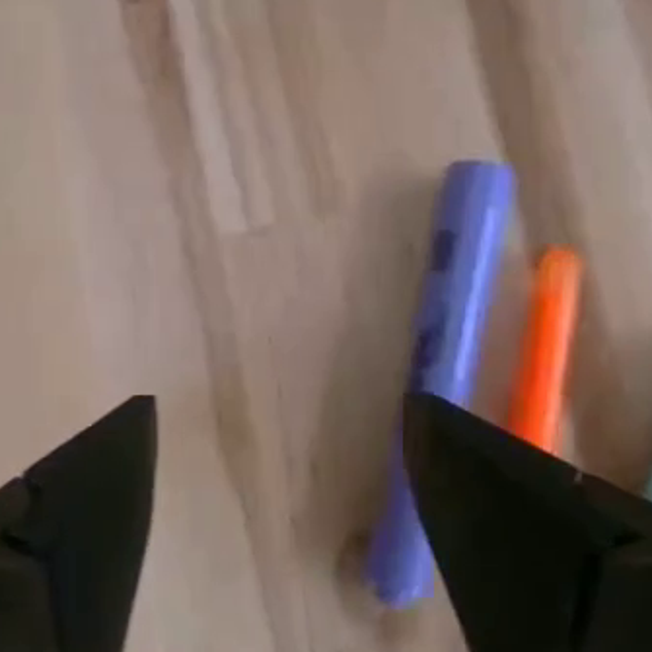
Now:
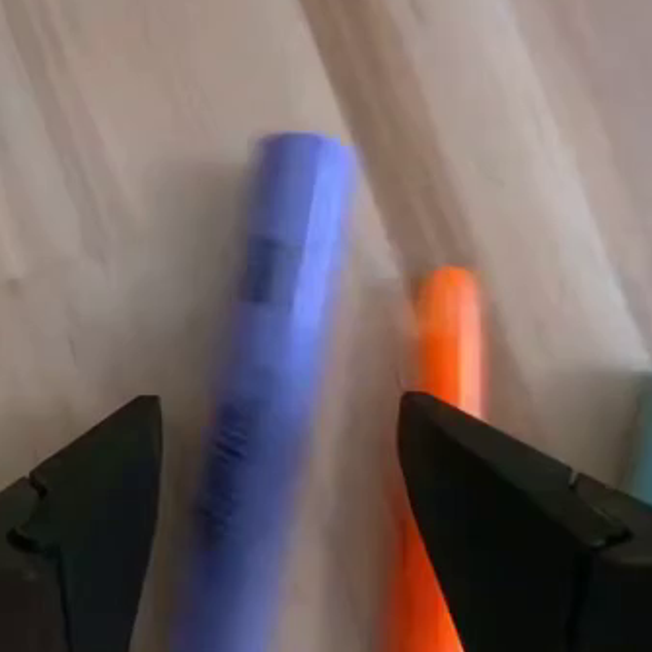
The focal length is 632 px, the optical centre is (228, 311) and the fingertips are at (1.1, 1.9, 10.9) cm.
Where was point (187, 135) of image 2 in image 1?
[394, 156]
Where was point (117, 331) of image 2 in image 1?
[333, 273]
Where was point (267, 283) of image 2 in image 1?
[450, 259]
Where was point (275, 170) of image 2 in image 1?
[461, 188]
